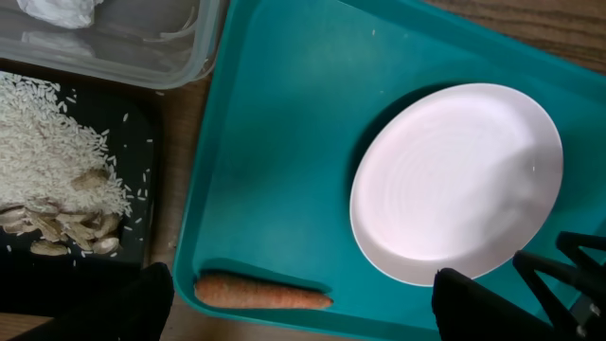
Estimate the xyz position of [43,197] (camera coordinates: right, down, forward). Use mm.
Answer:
(-207, 21, 241)

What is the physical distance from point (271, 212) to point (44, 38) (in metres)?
0.20

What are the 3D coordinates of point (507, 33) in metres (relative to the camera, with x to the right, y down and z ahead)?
(0.159, -0.107, 0.237)

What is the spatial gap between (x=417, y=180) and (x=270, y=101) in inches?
5.61

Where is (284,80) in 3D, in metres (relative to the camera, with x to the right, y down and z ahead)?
(-0.015, -0.069, 0.231)

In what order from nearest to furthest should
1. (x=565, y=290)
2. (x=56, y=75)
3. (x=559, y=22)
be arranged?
(x=56, y=75) → (x=559, y=22) → (x=565, y=290)

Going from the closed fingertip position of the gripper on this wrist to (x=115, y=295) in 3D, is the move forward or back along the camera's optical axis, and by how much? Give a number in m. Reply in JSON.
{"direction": "back", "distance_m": 0.025}

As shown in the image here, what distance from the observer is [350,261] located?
29.7cm

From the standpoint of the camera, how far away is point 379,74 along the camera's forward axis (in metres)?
0.24

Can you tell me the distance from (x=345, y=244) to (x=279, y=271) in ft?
0.22

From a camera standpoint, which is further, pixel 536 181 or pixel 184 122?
pixel 536 181

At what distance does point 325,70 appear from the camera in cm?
23.2

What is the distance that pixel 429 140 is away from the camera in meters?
0.26

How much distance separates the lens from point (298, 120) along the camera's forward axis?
243 mm

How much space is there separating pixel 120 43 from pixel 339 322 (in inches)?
12.30

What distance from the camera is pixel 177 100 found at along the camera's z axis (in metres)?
0.23

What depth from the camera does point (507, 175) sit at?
0.28 meters

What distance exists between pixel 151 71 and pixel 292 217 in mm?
159

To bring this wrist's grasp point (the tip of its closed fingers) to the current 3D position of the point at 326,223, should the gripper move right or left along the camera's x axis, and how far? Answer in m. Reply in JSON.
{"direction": "right", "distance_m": 0.021}

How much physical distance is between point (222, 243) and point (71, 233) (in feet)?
0.40

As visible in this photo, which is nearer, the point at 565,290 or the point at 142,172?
the point at 142,172

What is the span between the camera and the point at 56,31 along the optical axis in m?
0.20

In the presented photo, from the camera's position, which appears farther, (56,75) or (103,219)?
(103,219)

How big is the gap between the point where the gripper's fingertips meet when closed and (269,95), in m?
0.17

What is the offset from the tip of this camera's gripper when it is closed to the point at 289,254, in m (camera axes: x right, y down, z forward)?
(-0.013, 0.044, 0.192)

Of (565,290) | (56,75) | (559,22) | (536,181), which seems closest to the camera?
(56,75)

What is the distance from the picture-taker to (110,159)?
23.8 cm
